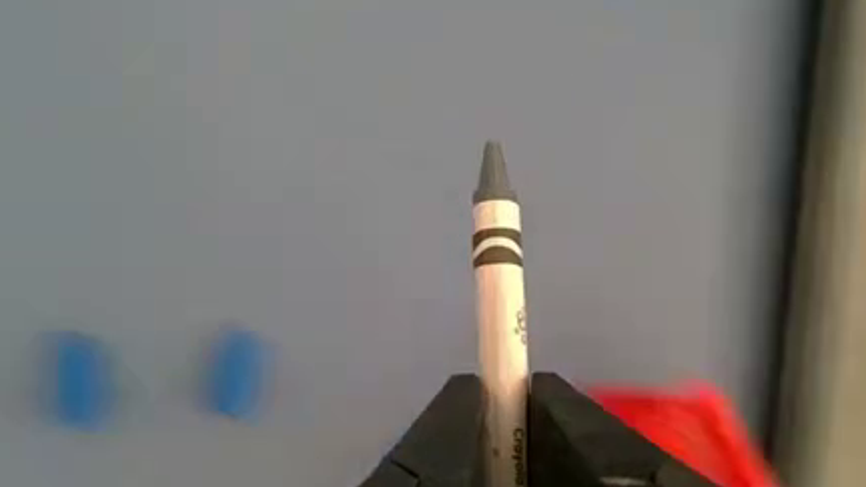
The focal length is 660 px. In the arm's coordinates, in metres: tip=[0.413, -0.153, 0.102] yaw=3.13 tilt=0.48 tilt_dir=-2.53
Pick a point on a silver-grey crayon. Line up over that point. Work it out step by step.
Silver-grey crayon: at (500, 327)
Spot straight below the gripper: (344, 334)
Offset right in the image ≈ -0.004 m
Offset up in the image ≈ 0.016 m
Image right, in the arm's axes = (cos(yaw), sin(yaw)) = (cos(3.13), sin(3.13)) = (-1.000, 0.012)
Image up, in the arm's axes = (-sin(yaw), cos(yaw)) = (-0.012, -1.000)
Move = offset right * image right + offset up * image up = -0.004 * (-1.000, 0.012) + 0.016 * (-0.012, -1.000) = (0.004, -0.016) m
Goal = tip + move = (0.413, -0.153) + (0.004, -0.016) = (0.417, -0.169) m
Distance to move = sqrt(0.004^2 + (-0.016)^2) = 0.016 m
Lined up before the move (within 0.02 m)? 0.016 < 0.02, so yes
